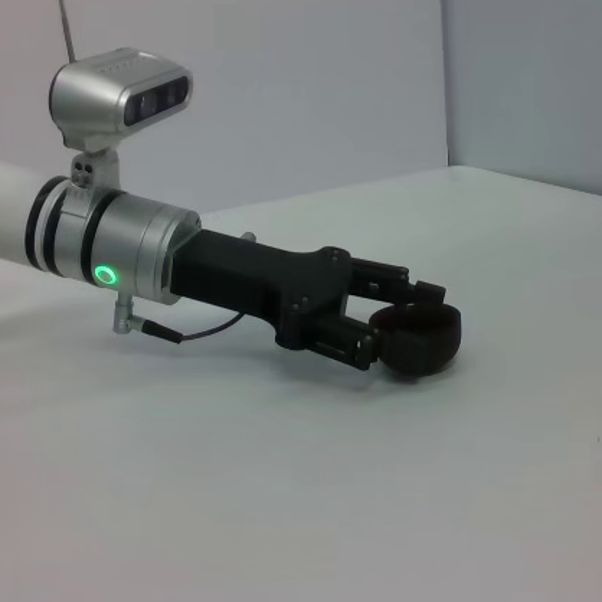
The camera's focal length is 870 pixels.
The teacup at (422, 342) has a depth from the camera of 18.2 inches.
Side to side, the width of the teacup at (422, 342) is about 1.8 inches.
